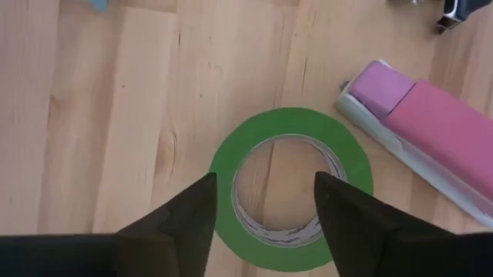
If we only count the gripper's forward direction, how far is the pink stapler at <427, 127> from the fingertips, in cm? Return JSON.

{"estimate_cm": 4}

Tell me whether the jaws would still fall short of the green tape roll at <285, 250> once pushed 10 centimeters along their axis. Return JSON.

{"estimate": false}

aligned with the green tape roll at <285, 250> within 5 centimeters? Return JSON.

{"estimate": false}

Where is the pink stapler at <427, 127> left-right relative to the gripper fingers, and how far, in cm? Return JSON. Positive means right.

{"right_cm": 9}

